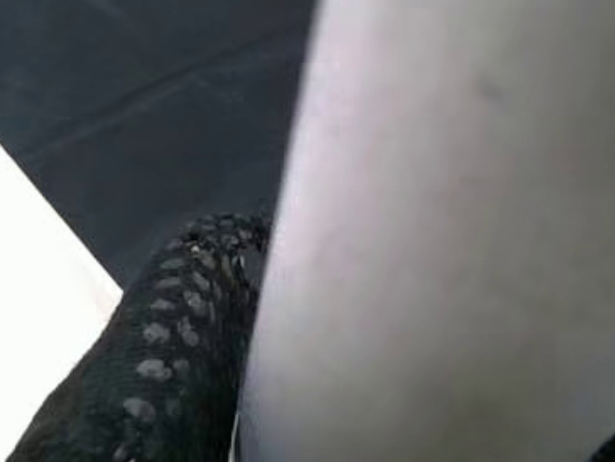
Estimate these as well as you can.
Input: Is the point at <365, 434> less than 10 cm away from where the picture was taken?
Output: yes
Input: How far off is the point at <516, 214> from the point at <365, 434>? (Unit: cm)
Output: 2.4 cm
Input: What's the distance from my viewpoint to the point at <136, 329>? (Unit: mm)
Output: 66 mm
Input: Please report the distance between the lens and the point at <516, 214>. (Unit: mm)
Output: 45 mm
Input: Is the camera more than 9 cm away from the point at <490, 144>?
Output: no
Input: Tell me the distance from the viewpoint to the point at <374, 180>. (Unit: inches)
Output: 1.9 in
